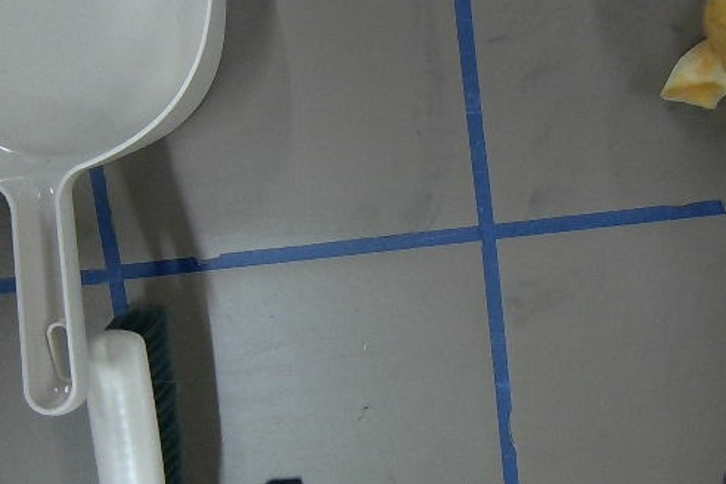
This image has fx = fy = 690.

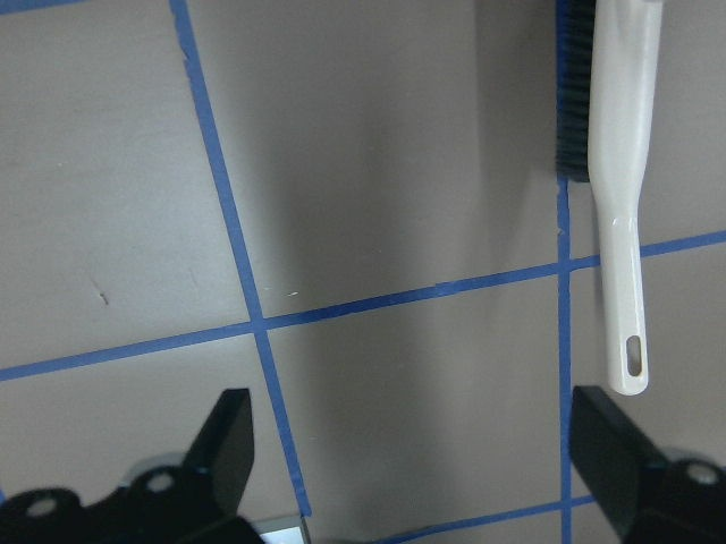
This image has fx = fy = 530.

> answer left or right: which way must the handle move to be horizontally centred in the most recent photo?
left
